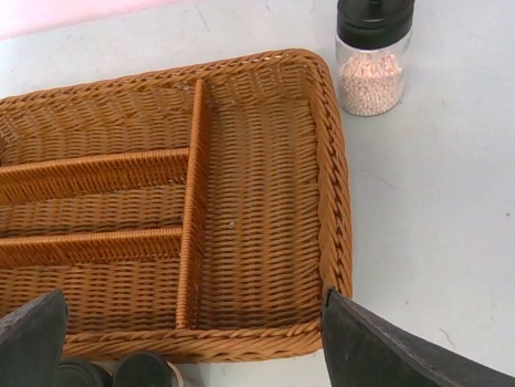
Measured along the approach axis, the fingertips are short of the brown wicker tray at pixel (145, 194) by 27.5 cm.
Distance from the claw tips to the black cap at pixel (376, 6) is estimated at 35.9 cm.
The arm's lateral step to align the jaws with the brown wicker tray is 5.1 cm to the left.
